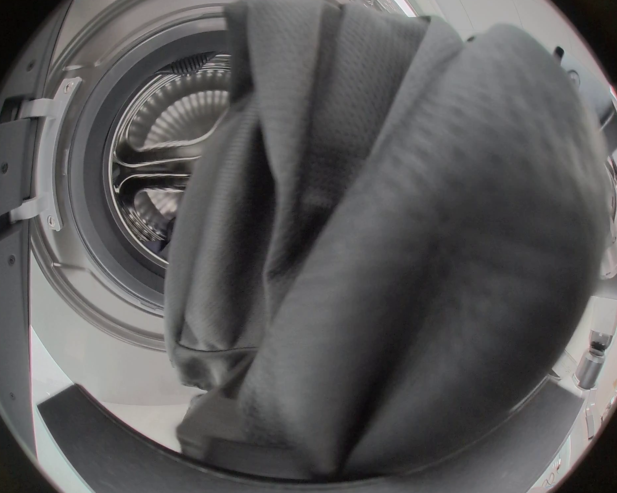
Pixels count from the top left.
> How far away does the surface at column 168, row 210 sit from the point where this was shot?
339 mm
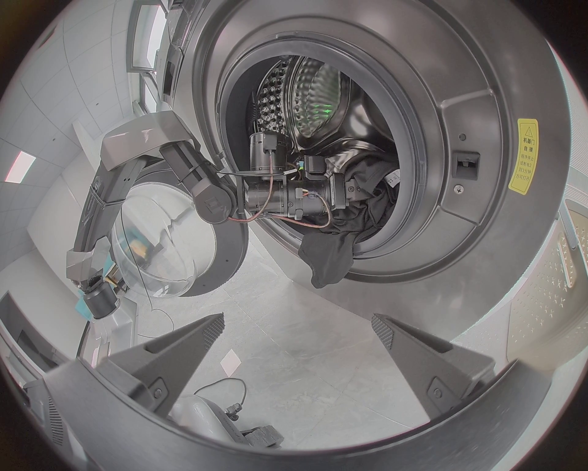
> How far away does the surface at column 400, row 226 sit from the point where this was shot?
156 mm
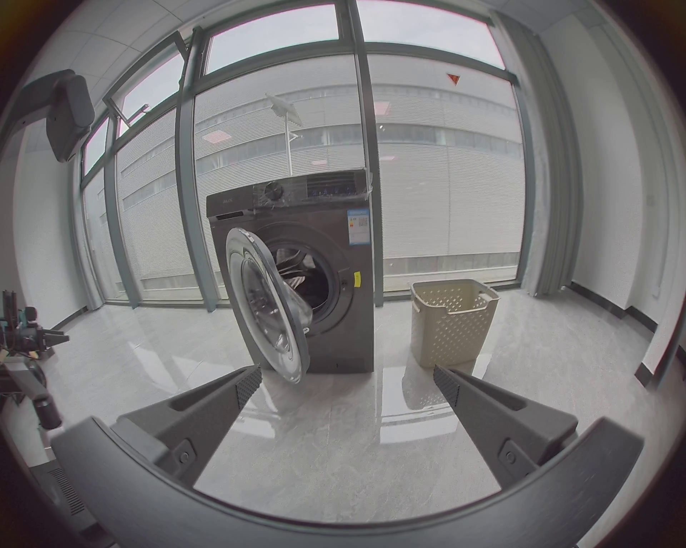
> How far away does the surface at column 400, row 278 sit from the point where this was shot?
1429 mm
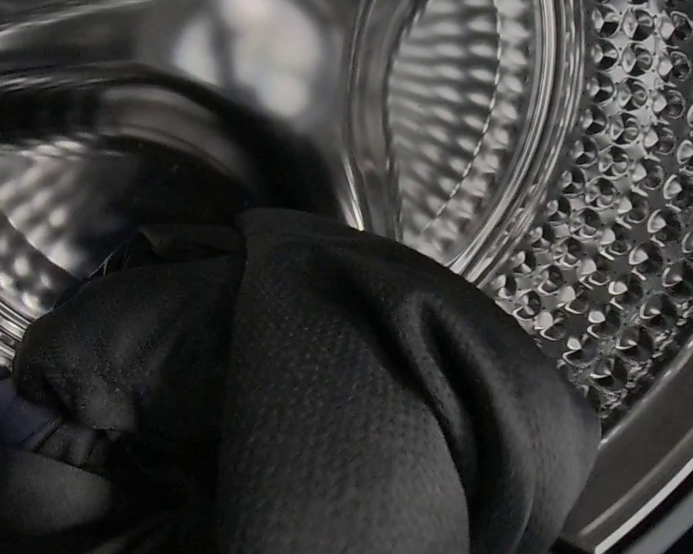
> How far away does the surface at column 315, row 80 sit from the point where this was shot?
174 mm
